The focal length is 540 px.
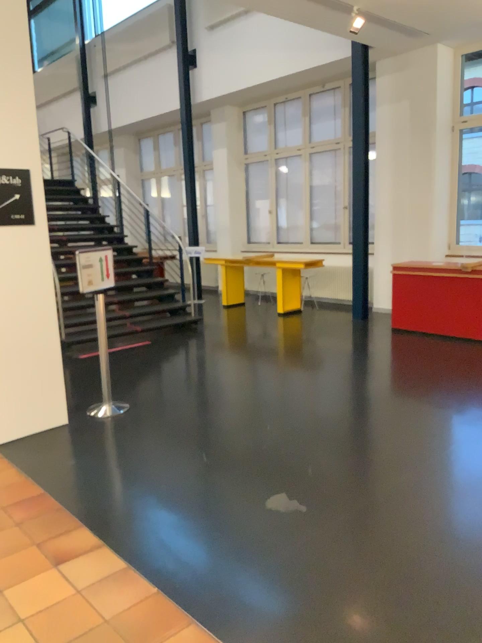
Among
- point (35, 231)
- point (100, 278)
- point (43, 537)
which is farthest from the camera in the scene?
point (100, 278)

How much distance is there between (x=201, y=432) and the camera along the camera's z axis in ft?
13.1

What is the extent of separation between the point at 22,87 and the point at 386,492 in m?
3.63

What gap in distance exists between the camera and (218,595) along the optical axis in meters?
2.25

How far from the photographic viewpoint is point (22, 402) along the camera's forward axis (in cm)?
405

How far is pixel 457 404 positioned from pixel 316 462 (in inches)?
61.0

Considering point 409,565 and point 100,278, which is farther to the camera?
point 100,278

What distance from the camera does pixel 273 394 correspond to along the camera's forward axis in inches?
184

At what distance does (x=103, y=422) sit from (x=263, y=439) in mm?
1297

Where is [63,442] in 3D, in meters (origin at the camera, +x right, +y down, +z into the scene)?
(-1.28, 0.92, 3.89)

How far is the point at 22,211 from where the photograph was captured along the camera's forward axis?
154 inches

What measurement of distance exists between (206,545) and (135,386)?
2.54 meters

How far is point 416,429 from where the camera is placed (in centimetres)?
386

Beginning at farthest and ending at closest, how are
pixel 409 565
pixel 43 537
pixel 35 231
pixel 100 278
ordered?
pixel 100 278 → pixel 35 231 → pixel 43 537 → pixel 409 565

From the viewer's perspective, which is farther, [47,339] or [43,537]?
[47,339]

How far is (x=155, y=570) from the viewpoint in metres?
2.43

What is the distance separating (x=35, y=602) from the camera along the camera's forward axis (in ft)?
7.38

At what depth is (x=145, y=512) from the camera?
9.55 feet

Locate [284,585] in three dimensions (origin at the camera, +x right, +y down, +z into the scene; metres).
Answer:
(0.19, 1.15, 2.29)

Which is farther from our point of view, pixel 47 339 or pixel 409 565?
pixel 47 339

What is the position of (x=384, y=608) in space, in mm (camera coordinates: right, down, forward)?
(573, 1166, 2141)

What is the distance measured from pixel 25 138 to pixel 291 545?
10.6 ft

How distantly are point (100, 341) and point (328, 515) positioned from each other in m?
2.31
